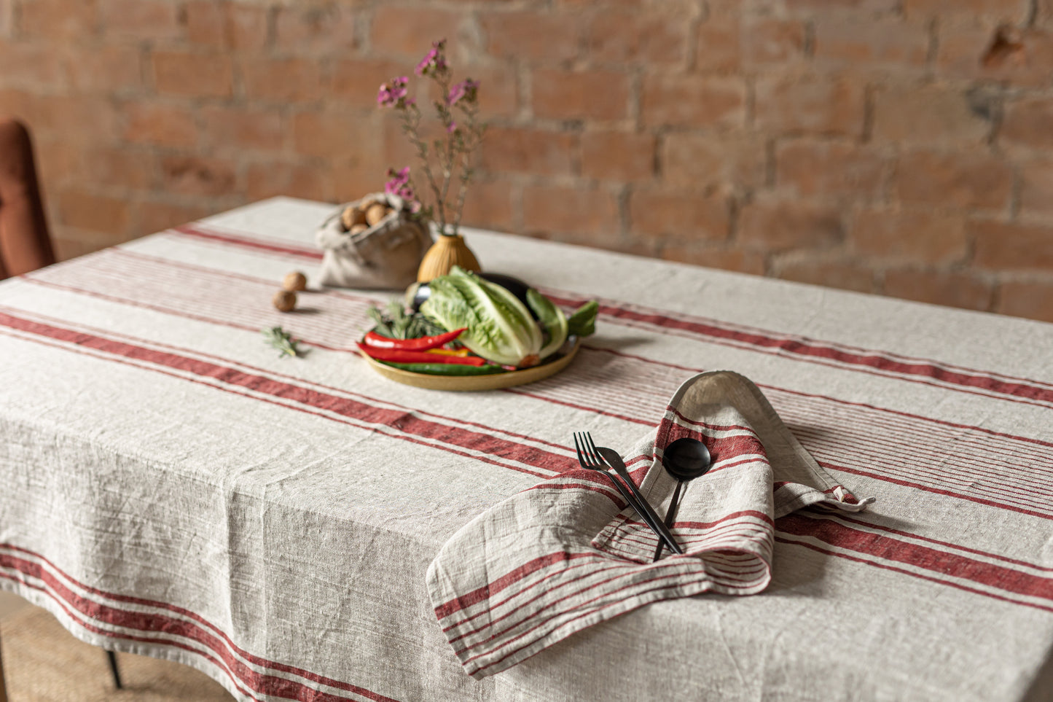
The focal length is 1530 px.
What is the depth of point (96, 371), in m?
1.90
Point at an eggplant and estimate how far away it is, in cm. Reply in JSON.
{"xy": [495, 278], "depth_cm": 205.3}
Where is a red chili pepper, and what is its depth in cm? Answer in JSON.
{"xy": [417, 356], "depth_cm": 188.4}
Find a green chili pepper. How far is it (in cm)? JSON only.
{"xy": [445, 369], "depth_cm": 186.5}
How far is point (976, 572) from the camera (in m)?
1.49
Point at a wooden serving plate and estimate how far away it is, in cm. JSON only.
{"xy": [479, 380], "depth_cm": 185.9}
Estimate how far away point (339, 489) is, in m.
1.62
